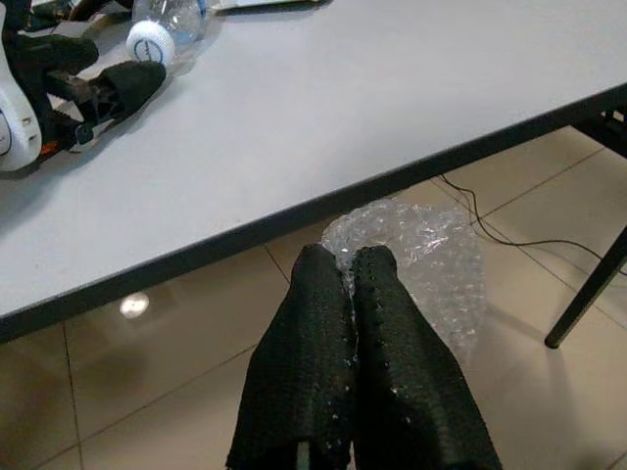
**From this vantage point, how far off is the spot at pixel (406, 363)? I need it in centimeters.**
5.9 cm

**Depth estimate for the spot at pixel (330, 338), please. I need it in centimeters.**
6.1 cm

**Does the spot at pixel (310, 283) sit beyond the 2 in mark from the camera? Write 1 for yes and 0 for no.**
1

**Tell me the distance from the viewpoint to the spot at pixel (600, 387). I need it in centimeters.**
78.1 cm

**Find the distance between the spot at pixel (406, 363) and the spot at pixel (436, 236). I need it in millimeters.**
66 mm

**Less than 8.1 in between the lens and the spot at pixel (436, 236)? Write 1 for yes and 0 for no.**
1

